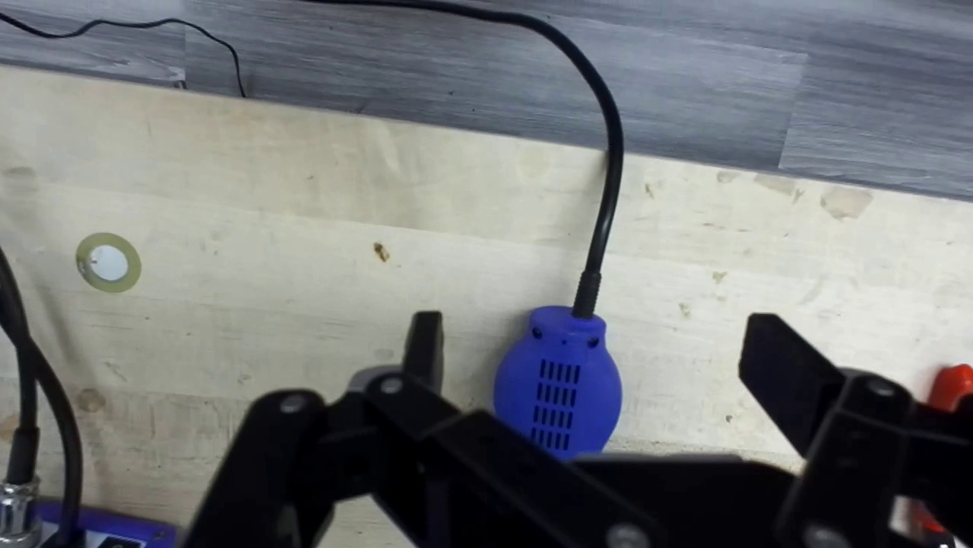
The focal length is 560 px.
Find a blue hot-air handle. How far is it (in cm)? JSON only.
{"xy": [559, 381], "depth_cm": 22.8}
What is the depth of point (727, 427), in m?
0.279
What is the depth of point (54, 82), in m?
0.223
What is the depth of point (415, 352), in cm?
12.9
